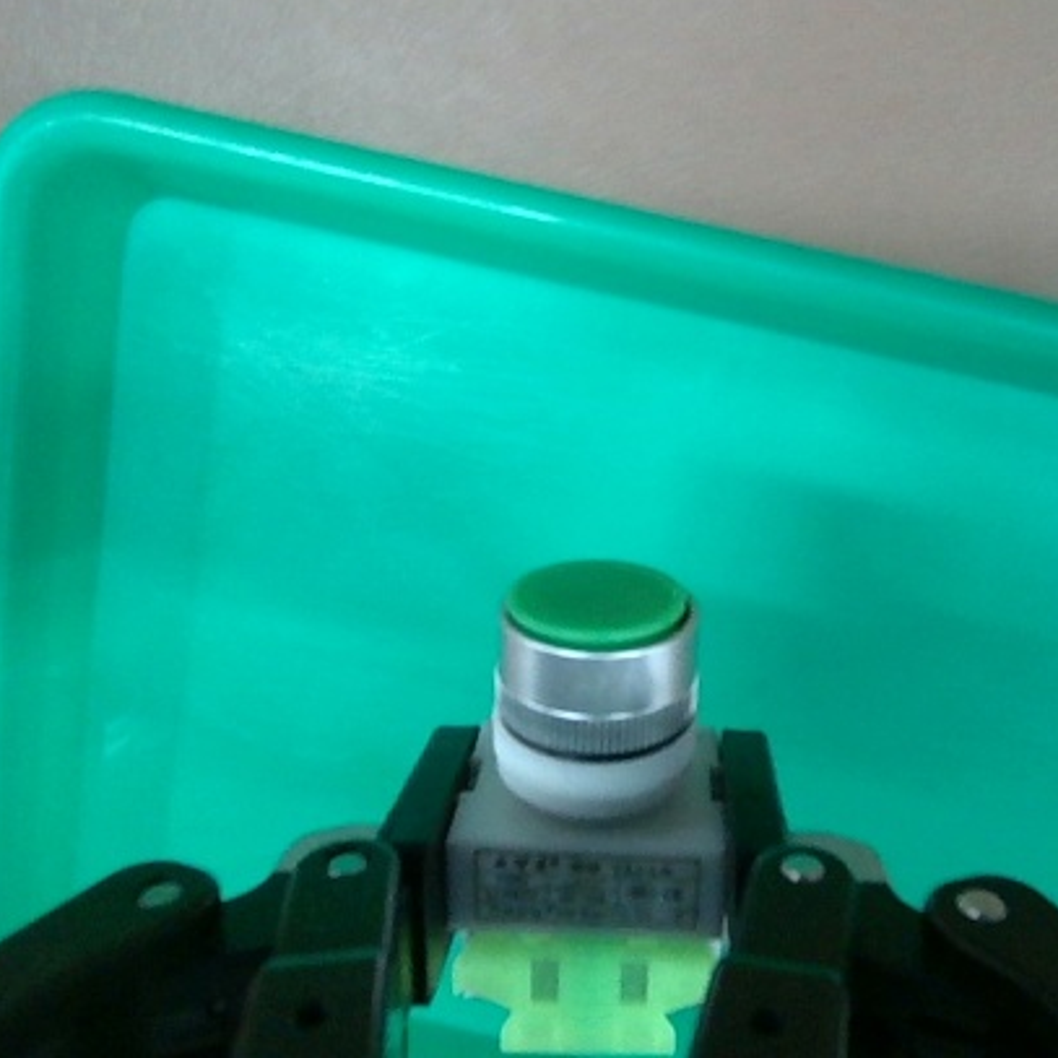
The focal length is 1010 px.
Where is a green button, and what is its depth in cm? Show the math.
Position in the image: (586, 604)
Edges: (508, 606), (690, 606)
Apparent span = 690 − 508 = 182 px
Physical span ≈ 2.5 cm
Depth = focal length × physical span / apparent span = 1010 × 2.5 / 182 = 13.9 cm
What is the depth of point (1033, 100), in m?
0.22
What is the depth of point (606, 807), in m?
0.13
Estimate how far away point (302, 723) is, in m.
0.27
